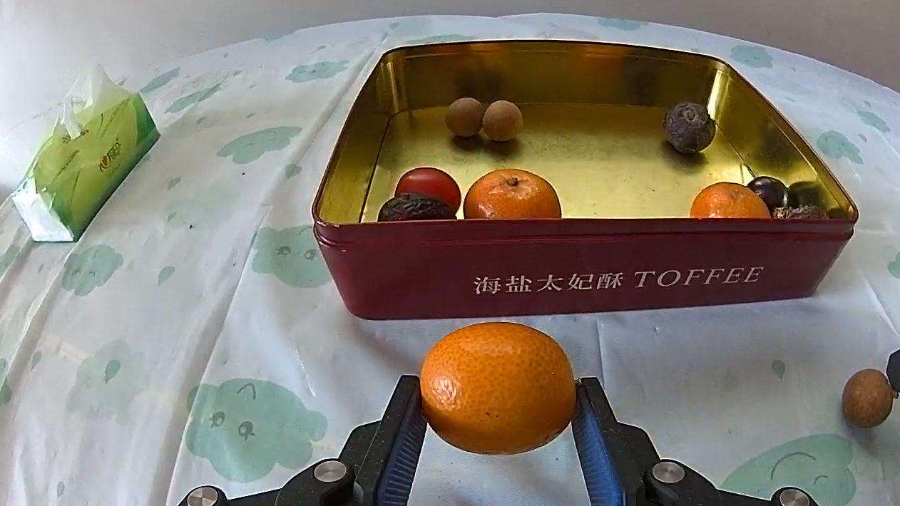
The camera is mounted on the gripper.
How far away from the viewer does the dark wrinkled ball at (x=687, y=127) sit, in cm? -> about 24.7 cm
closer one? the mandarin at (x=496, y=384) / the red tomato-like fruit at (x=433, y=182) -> the mandarin
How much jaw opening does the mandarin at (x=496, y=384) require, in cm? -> about 3.9 cm
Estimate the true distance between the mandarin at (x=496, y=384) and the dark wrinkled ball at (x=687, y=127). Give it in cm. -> about 22.2 cm
